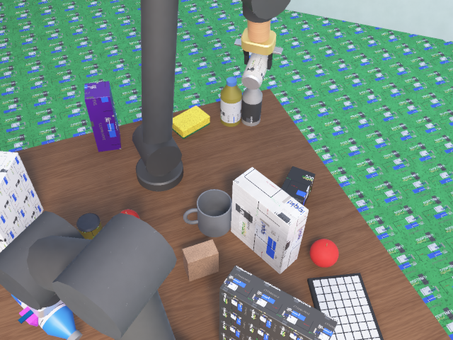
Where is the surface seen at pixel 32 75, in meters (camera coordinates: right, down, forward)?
(-1.253, -0.611, 3.050)

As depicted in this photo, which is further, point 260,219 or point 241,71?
point 241,71

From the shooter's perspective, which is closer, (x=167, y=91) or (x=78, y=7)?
(x=167, y=91)

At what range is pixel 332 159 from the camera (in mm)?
2596

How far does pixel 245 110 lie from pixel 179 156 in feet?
1.018

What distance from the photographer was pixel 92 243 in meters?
0.593

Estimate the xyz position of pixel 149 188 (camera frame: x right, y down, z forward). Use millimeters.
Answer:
(-212, 50, 1302)

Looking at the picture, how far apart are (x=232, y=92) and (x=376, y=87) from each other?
1896 millimetres

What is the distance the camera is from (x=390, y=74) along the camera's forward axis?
122.83 inches

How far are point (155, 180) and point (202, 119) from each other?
278mm

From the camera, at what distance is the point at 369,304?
1083mm

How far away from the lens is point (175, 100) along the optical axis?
290.7 cm

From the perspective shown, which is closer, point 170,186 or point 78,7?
point 170,186

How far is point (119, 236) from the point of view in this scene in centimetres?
58.8

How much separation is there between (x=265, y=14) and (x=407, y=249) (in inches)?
62.67

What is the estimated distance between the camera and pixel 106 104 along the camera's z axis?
1285mm

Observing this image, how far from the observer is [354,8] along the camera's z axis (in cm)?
345.5
